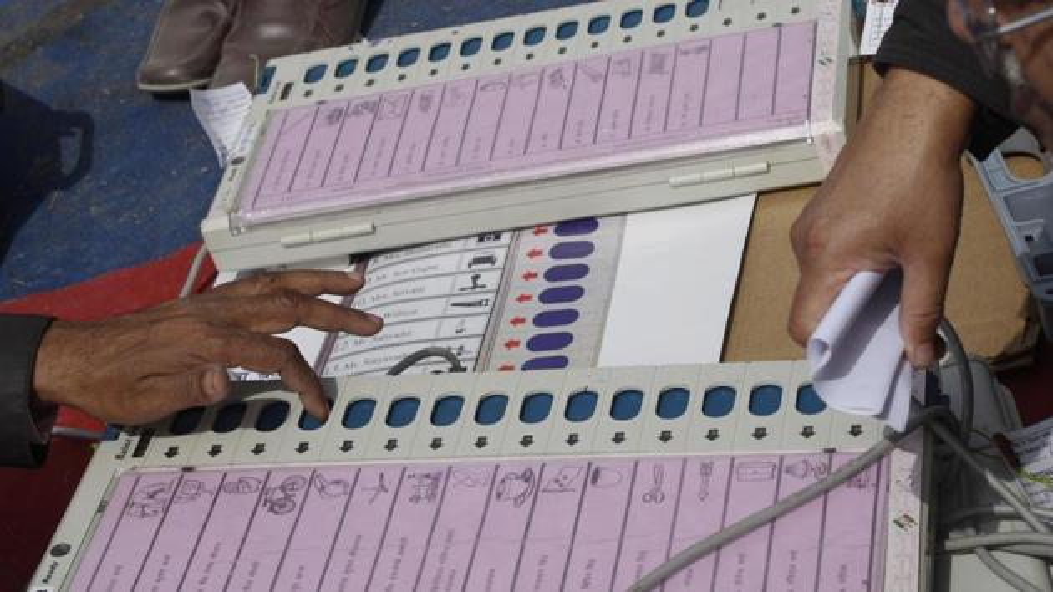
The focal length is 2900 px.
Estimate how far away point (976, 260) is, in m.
1.809
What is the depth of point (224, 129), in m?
2.188
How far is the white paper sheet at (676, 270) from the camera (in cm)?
185.0
